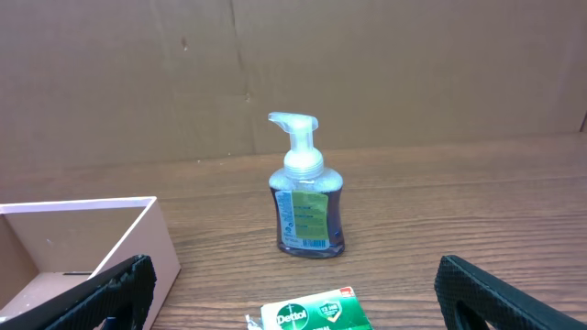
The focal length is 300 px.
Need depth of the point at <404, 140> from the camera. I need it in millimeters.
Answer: 611 millimeters
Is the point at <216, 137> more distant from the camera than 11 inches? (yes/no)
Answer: yes
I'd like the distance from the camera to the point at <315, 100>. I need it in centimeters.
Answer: 58.2 centimeters
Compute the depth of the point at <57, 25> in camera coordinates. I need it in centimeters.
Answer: 53.7 centimeters
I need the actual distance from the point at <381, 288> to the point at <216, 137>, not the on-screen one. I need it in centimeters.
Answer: 44.4 centimeters
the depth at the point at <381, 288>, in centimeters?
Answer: 30.6 centimeters
